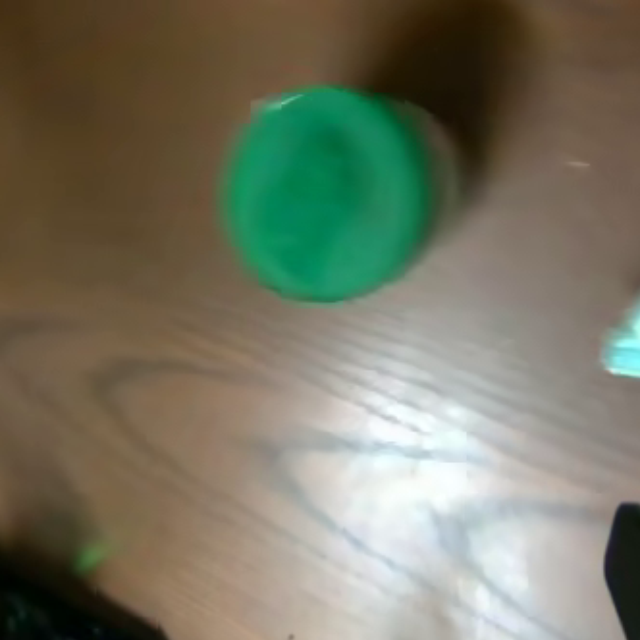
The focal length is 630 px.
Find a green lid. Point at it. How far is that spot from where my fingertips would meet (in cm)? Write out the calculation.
Where the fingertips would meet: pixel (274, 574), depth ≈ 9.5 cm
Green lid: pixel (326, 193), depth ≈ 18.3 cm
Forward = object depth − fingertip depth = 18.3 − 9.5 = 8.8 cm
Right of the fingertips ≈ 1.5 cm
Down from the fingertips ≈ -7.9 cm
Total distance = √(forward² + right² + down²) = √(8.8² + 1.5² + (-7.9)²) = 11.9 cm
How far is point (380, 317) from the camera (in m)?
0.27
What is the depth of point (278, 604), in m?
0.34
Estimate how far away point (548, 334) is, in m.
0.24
